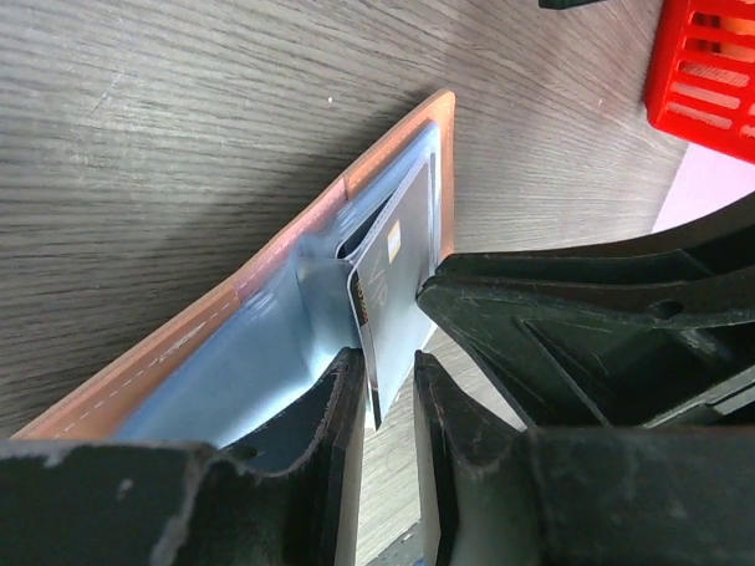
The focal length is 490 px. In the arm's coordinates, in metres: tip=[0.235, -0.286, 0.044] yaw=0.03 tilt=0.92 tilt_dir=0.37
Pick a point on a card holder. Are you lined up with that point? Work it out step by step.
Card holder: at (277, 345)
Where the gripper would land if it went straight down: (365, 348)
Offset right in the picture ≈ -0.024 m
Offset up in the picture ≈ 0.010 m
Picture right, in the arm's axes = (cos(yaw), sin(yaw)) = (cos(0.03), sin(0.03)) = (1.000, 0.030)
Picture up, in the arm's axes = (-sin(yaw), cos(yaw)) = (-0.030, 1.000)
Move = offset right × picture right + offset up × picture up = -0.024 × (1.000, 0.030) + 0.010 × (-0.030, 1.000) = (-0.024, 0.009) m
New position = tip + move = (0.235, -0.286) + (-0.024, 0.009) = (0.211, -0.277) m
Length of the move = √((-0.024)² + 0.009²) = 0.026 m
Lined up (within 0.02 m)? 0.026 ≥ 0.02, so no
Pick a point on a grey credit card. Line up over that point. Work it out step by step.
Grey credit card: at (393, 260)
Where the gripper would land if it went straight down: (365, 348)
Offset right in the picture ≈ 0.021 m
Offset up in the picture ≈ 0.020 m
Picture right, in the arm's axes = (cos(yaw), sin(yaw)) = (cos(0.03), sin(0.03)) = (1.000, 0.030)
Picture up, in the arm's axes = (-sin(yaw), cos(yaw)) = (-0.030, 1.000)
Move = offset right × picture right + offset up × picture up = 0.021 × (1.000, 0.030) + 0.020 × (-0.030, 1.000) = (0.020, 0.021) m
New position = tip + move = (0.235, -0.286) + (0.020, 0.021) = (0.255, -0.265) m
Length of the move = √(0.020² + 0.021²) = 0.029 m
Lined up before the move (within 0.02 m)? 0.029 ≥ 0.02, so no
